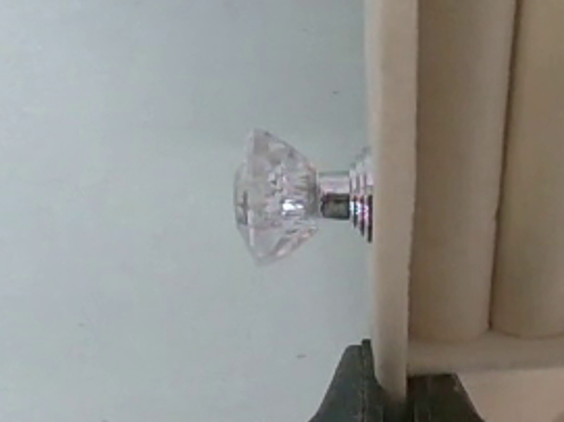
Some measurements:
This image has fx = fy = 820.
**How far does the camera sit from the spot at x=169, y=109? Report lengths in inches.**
7 in.

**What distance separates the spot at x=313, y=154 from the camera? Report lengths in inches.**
8 in.

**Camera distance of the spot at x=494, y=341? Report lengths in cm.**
16 cm.

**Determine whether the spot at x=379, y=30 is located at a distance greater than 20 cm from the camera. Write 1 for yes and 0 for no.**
0

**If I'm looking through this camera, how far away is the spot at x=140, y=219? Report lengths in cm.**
20 cm.

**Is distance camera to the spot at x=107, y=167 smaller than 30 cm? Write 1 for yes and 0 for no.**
1

